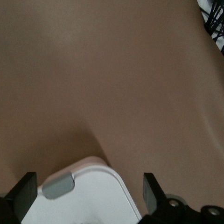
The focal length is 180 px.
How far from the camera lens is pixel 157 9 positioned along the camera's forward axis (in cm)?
50.6

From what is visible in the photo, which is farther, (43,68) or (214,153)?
(214,153)

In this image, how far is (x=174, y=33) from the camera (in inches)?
20.36

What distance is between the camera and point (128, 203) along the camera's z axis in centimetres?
37.5

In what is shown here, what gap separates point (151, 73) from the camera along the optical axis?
51.8 centimetres

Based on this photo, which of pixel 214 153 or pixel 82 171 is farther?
pixel 214 153

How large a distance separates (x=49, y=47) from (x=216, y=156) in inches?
22.74

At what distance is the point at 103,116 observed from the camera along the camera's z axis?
0.510 m

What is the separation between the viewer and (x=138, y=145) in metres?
0.528

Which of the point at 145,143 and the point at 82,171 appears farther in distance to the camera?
the point at 145,143

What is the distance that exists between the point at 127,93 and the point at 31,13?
336mm

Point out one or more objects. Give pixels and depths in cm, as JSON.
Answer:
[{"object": "lid", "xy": [90, 196], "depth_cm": 36.3}]

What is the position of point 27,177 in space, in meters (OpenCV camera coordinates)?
(-0.065, 0.050, 0.134)

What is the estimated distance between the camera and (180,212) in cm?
9.8

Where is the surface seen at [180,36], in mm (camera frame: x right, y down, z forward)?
(191, -213, 519)

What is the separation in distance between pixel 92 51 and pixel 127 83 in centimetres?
13.0

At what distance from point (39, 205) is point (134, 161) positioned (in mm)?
281

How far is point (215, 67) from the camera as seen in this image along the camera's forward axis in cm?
53.6
